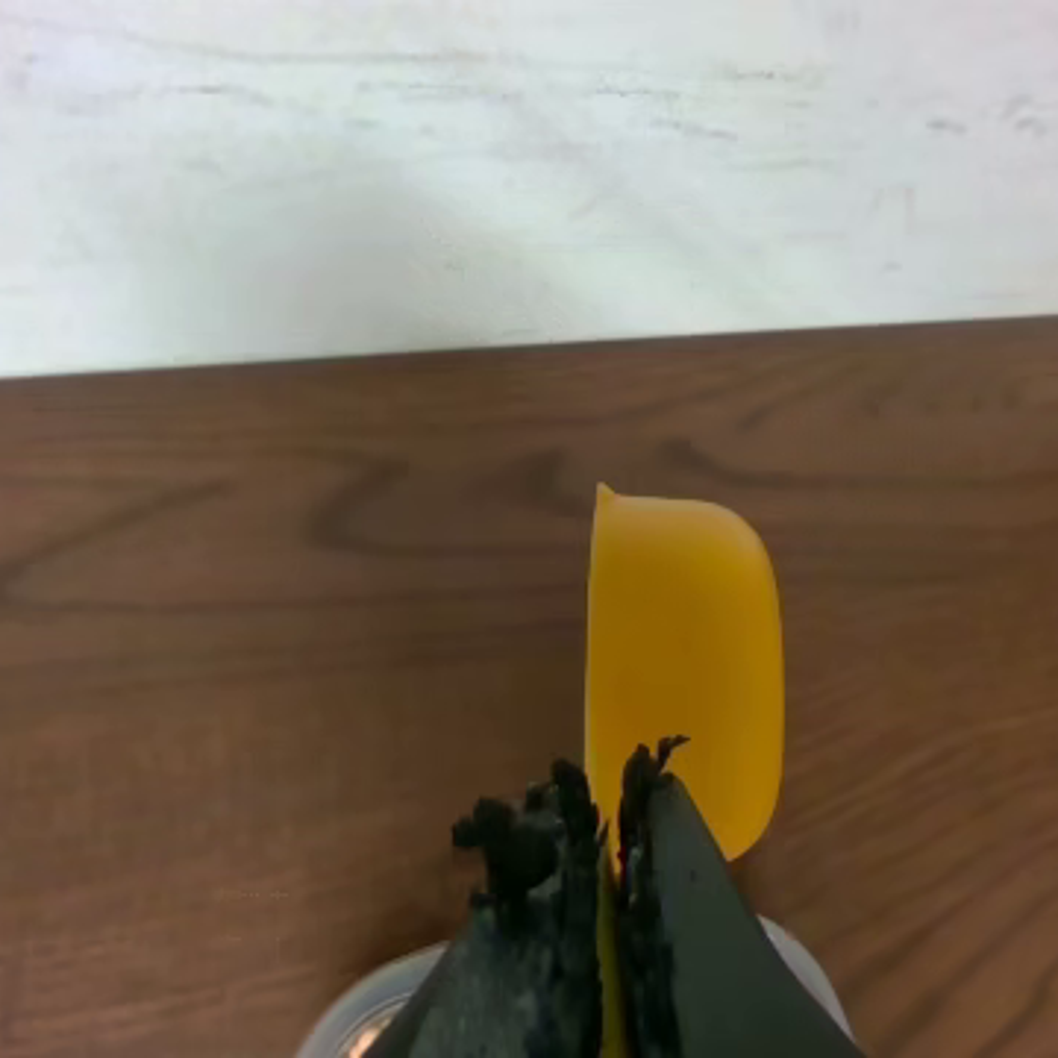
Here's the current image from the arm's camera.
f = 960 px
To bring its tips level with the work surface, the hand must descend 0.267m.
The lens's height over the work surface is 0.365m.
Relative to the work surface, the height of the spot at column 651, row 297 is 0.030m.
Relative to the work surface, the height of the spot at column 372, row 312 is 0.029m.
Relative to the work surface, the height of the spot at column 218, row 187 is 0.101m.
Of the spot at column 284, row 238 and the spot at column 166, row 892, the spot at column 284, row 238 is higher.
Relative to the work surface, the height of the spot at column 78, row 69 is 0.150m.
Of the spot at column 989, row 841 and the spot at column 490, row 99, the spot at column 490, row 99 is higher.
